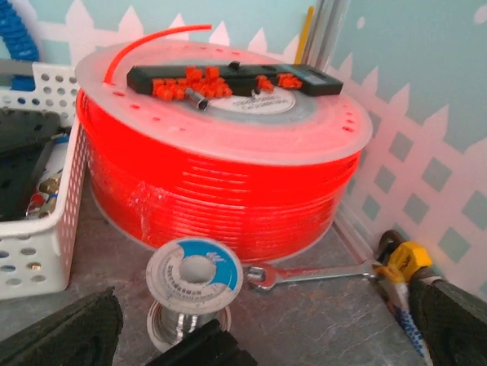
Straight-line range from the fingertips to the white basket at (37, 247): 178 mm.
The side offset from the fingertips to the wrench works out to 1 mm to the right.
The solder spool at (194, 273) is positioned to the gripper's left.
